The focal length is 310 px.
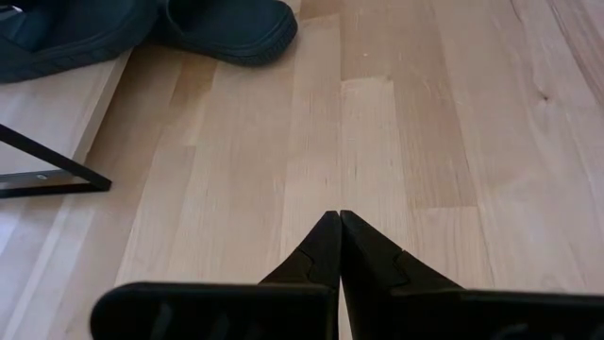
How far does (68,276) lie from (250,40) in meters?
0.273

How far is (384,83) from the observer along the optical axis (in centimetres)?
27.7

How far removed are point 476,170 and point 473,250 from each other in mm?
59

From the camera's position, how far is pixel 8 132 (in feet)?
0.713

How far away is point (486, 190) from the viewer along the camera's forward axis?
21.1 centimetres

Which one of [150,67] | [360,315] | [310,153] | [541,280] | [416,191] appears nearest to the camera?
[360,315]

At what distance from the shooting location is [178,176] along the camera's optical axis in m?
0.286

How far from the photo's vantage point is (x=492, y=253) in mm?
191

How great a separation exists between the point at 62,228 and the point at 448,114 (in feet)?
1.199

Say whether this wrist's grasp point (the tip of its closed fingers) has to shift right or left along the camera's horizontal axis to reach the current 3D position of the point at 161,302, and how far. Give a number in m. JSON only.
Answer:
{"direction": "left", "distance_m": 0.026}

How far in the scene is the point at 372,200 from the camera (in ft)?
0.747

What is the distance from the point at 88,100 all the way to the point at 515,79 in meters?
0.387

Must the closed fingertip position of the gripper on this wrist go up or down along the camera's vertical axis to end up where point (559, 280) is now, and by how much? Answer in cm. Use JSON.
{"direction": "down", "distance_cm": 4.3}

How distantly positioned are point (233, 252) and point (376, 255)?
0.185m

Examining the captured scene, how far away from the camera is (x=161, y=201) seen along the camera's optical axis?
0.277 meters

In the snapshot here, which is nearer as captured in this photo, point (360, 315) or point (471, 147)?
point (360, 315)

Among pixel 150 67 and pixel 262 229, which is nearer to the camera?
pixel 262 229

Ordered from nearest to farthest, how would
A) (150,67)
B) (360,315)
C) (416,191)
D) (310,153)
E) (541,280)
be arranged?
1. (360,315)
2. (541,280)
3. (416,191)
4. (310,153)
5. (150,67)

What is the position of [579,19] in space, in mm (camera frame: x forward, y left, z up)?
(258, -234, 130)

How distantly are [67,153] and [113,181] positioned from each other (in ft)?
0.157

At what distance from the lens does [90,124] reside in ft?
0.931

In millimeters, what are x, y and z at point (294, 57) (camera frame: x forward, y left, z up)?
(322, 10, 122)

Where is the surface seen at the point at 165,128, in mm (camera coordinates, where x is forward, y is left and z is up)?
(320, 146, 46)

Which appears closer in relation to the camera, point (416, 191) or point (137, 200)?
point (416, 191)

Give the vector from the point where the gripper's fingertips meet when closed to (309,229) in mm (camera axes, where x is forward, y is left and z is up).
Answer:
(121, 7, -23)

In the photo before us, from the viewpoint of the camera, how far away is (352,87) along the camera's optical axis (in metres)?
0.284

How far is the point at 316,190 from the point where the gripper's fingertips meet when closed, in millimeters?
134
